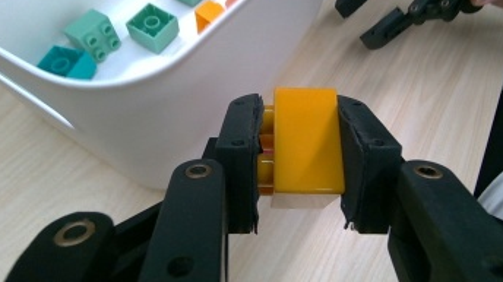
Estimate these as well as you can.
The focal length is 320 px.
> Is the teal brick at x=154, y=24 under 3 in wide?
yes
> quick depth q: does the white bin at x=141, y=114 need to go farther from the cam or closer to the cam to get to the teal brick at x=154, y=24?
farther
> Does the teal brick at x=154, y=24 have to move left or right to be centred horizontally in the picture?
right
> To get to the white bin at x=141, y=114, does the teal brick at x=154, y=24 need to travel up or down in the frame?
down
